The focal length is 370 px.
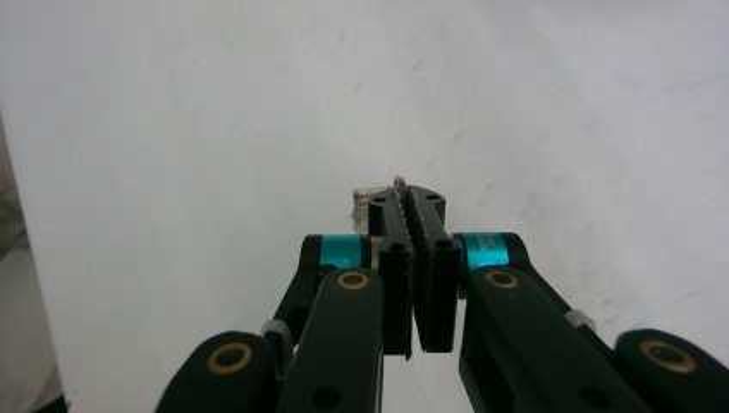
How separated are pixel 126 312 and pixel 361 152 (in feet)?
0.469

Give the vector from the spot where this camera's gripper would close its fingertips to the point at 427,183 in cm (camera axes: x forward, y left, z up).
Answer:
(6.5, -2.1, 2.0)

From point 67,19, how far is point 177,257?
0.176 m

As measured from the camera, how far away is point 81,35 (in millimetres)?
229

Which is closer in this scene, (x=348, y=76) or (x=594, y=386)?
(x=594, y=386)

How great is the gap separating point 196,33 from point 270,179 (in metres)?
0.104

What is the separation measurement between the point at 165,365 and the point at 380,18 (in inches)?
8.15

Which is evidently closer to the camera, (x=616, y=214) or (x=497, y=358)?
(x=497, y=358)

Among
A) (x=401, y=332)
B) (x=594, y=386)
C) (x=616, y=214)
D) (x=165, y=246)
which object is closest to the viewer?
(x=594, y=386)

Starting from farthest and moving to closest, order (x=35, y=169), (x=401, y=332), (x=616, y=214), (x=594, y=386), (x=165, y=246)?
(x=35, y=169) → (x=165, y=246) → (x=616, y=214) → (x=401, y=332) → (x=594, y=386)

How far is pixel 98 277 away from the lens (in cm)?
19.3

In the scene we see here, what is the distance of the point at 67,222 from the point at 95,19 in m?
0.128

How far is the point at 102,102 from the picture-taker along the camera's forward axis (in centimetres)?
21.6

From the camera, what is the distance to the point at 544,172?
171mm

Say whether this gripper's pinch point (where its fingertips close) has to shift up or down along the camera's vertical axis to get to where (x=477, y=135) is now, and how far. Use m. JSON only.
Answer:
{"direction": "up", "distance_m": 0.043}

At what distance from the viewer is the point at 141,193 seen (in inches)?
7.84

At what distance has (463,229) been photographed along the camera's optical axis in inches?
6.69

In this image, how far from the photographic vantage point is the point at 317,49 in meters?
0.201

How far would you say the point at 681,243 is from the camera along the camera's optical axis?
15.7 centimetres

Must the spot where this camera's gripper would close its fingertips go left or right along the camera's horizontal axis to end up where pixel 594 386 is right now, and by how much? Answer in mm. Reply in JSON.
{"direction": "right", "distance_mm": 21}

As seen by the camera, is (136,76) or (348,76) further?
(136,76)

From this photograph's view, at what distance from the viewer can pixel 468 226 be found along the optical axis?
0.558 feet

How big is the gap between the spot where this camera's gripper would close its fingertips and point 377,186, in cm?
7.0

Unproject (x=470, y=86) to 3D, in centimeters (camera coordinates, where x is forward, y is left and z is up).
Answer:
(18.5, -5.3, 6.0)

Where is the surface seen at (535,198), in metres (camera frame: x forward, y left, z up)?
(0.169, -0.078, 0.004)

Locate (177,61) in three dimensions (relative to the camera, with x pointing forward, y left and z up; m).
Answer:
(0.213, 0.107, 0.084)

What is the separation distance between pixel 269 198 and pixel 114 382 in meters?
0.116
